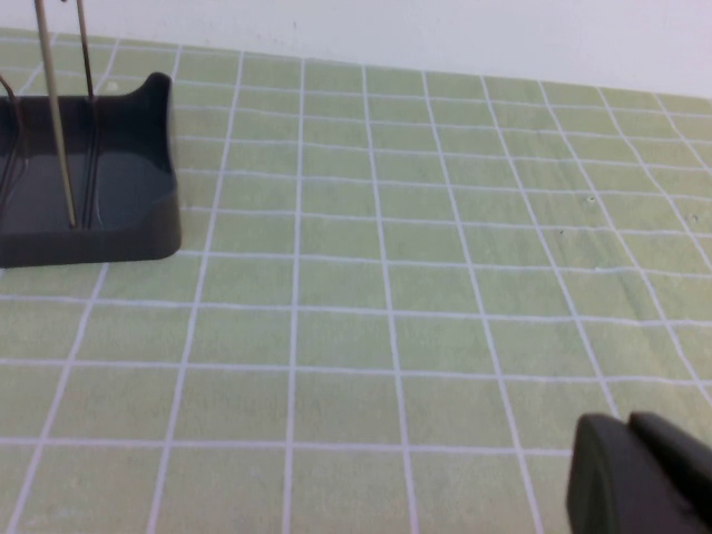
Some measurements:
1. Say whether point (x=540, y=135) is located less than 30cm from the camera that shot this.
No
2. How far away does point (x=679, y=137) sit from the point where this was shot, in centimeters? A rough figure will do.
52cm
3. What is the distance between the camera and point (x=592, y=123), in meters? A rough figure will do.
0.53m
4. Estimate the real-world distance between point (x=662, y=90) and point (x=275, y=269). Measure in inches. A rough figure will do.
16in
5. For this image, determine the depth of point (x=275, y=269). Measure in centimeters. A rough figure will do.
36cm
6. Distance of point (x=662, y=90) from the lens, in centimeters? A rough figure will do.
58cm
